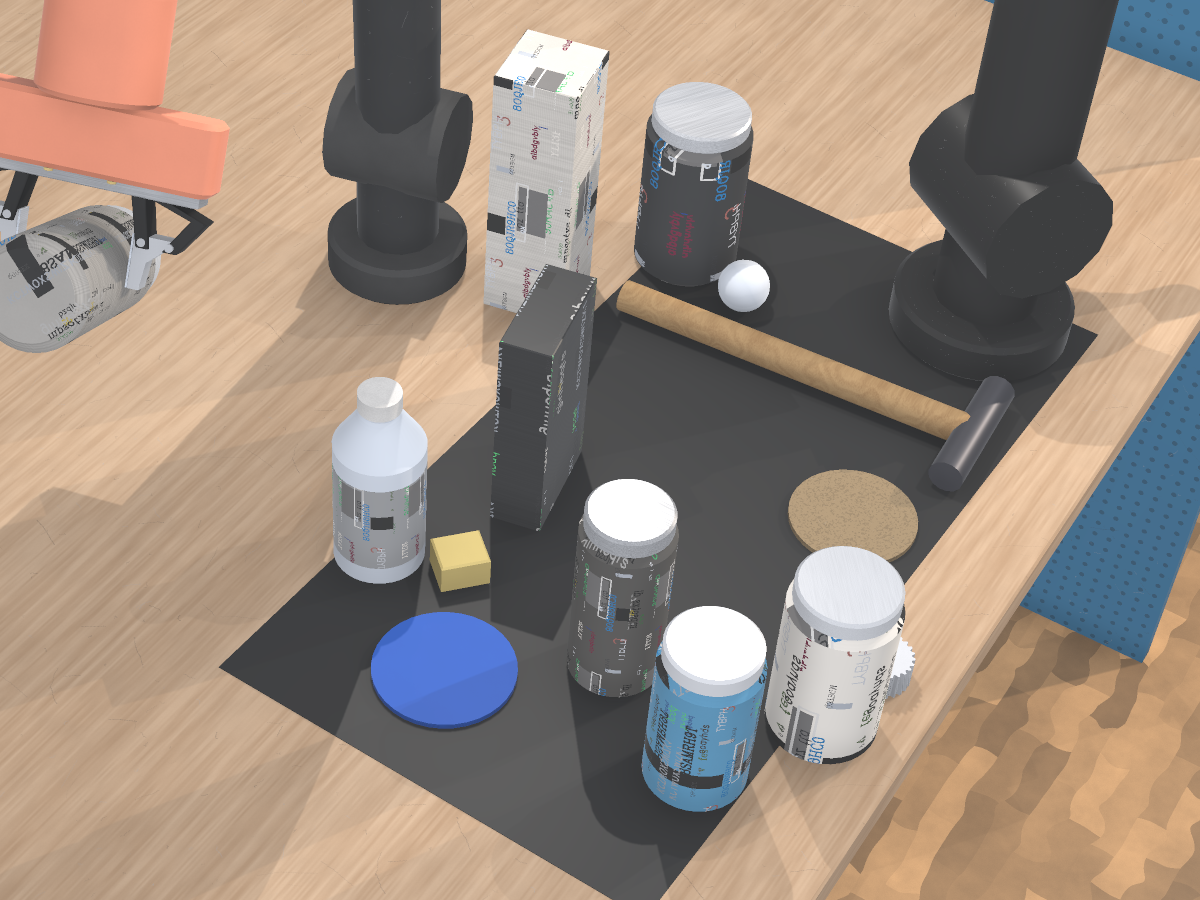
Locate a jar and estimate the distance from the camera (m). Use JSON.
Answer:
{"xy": [693, 183], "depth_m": 1.728}

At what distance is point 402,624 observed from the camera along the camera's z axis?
1525mm

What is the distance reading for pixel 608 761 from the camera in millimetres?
1459

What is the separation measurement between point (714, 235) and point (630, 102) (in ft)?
0.860

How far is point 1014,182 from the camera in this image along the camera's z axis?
1.642 metres

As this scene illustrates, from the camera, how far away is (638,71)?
6.616ft

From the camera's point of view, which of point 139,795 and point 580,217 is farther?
point 580,217

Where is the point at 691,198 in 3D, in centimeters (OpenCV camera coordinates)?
(7.0, -19.4, 173.8)

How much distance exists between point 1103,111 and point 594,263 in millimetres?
522

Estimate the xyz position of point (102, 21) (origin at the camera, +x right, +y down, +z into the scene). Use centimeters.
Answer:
(-24.9, -21.5, 113.0)

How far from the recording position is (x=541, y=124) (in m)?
1.638

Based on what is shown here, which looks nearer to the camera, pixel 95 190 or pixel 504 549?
pixel 504 549

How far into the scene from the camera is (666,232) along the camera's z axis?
1767 mm

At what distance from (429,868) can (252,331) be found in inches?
20.25

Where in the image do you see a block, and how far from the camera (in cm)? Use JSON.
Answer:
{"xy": [460, 561], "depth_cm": 154.3}

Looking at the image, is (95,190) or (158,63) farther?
(95,190)

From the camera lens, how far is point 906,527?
63.96 inches

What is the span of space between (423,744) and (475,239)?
519mm

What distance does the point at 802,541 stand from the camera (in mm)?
1609
